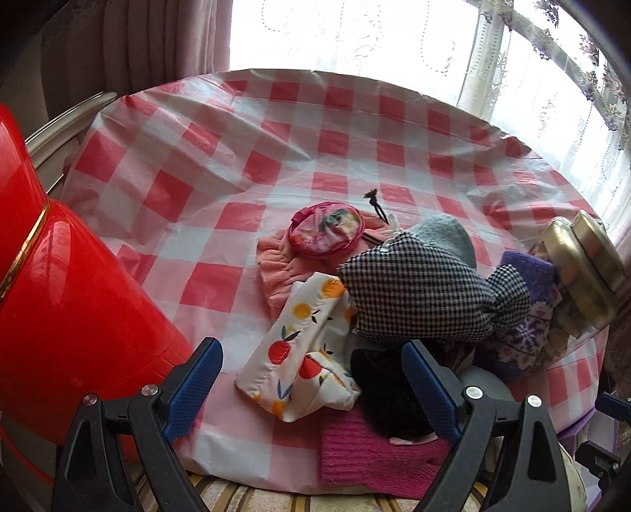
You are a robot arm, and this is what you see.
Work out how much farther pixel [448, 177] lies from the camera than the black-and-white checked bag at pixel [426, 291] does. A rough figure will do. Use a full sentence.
With the black-and-white checked bag at pixel [426, 291] set to zero depth, pixel [448, 177] sits at 252 millimetres.

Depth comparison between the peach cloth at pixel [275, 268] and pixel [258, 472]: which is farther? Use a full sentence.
Between the peach cloth at pixel [275, 268] and pixel [258, 472], the more distant from the lens is the peach cloth at pixel [275, 268].

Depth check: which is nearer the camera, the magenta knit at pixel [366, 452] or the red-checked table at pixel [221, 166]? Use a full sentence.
Of the two, the magenta knit at pixel [366, 452] and the red-checked table at pixel [221, 166], the one nearest the camera is the magenta knit.

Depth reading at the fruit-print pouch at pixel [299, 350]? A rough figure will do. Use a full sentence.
From the lens, the fruit-print pouch at pixel [299, 350] is about 163 millimetres away.

